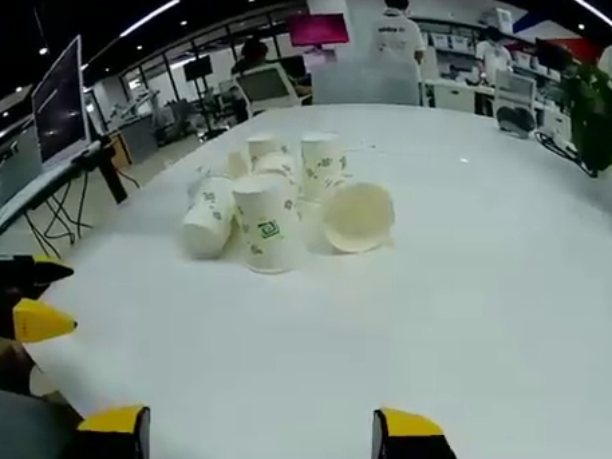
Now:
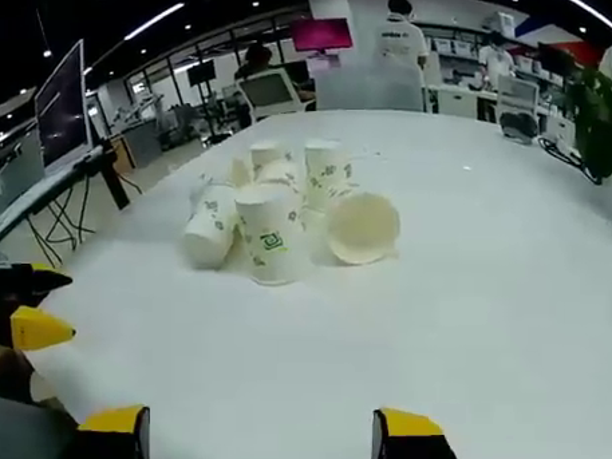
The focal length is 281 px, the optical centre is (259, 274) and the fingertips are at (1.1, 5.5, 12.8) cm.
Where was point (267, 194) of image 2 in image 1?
[264, 184]
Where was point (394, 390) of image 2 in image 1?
[390, 381]
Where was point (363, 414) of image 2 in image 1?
[362, 412]
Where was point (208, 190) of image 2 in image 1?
[205, 182]
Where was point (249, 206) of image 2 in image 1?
[247, 195]
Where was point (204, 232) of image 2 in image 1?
[202, 222]
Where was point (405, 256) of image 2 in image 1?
[400, 245]
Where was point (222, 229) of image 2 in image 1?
[220, 219]
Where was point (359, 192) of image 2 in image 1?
[353, 182]
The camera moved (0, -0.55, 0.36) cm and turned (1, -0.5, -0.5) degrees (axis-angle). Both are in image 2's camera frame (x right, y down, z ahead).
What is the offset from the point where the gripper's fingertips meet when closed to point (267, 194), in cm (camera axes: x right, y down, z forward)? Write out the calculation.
Same point in image 1: (264, 184)
Lens distortion: small
With the camera's turn undone = (264, 184) rotated by (-1, 0.5, 0.5) degrees = (267, 189)
Shift in y = 189 - 194 = -5 px, too small to triangulate
Depth ≈ 23.7 cm
Right of the camera ≈ 0.7 cm
Down from the camera ≈ -6.9 cm
Offset = (right, down, depth) - fingertips = (0.7, -6.9, 23.7) - (1.1, 5.5, 12.8) = (-0.4, -12.4, 10.9) cm
Between the fingers? no
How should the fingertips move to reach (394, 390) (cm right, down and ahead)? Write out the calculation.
Same point in image 1: (390, 381)
Lens distortion: too large to triangulate
Depth ≈ 16.1 cm
Right of the camera ≈ 9.0 cm
Down from the camera ≈ 7.7 cm
Offset = (right, down, depth) - fingertips = (9.0, 7.7, 16.1) - (1.1, 5.5, 12.8) = (7.9, 2.2, 3.3) cm
Between the fingers? no
